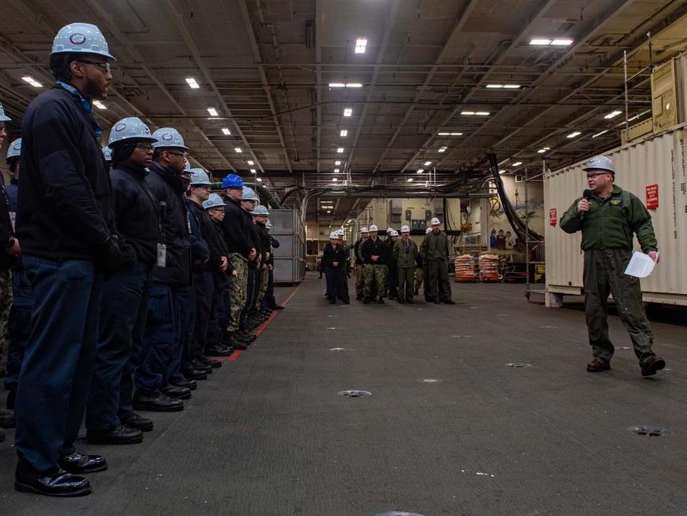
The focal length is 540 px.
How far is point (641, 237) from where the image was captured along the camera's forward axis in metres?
4.98

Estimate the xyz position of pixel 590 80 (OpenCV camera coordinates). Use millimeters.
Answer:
(7862, -5626, 17117)

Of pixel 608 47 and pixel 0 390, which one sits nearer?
pixel 0 390

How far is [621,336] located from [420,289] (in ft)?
39.5

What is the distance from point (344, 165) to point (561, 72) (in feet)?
47.6

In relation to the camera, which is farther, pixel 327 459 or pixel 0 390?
pixel 0 390

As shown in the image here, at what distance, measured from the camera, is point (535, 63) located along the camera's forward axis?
15644 millimetres

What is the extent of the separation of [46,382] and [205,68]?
47.9 feet

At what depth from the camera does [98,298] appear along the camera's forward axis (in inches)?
104

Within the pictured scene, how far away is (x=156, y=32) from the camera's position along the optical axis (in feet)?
43.7

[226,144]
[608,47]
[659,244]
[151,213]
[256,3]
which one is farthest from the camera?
[226,144]

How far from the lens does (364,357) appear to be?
235 inches

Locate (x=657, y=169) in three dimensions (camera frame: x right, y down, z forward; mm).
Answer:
(4915, -1380, 8429)

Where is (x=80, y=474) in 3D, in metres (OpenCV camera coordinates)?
(-1.27, 1.04, 2.61)

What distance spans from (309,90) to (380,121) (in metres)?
4.26

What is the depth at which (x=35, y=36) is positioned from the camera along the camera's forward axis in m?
13.5

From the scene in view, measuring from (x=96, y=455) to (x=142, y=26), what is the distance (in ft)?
41.6

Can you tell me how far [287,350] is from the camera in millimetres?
6566

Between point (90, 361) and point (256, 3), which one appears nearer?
point (90, 361)

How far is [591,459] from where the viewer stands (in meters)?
2.79

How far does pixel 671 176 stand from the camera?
320 inches

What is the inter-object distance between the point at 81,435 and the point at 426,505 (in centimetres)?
212

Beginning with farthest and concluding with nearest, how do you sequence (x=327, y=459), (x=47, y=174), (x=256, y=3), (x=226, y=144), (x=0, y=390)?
(x=226, y=144) > (x=256, y=3) > (x=0, y=390) > (x=327, y=459) > (x=47, y=174)
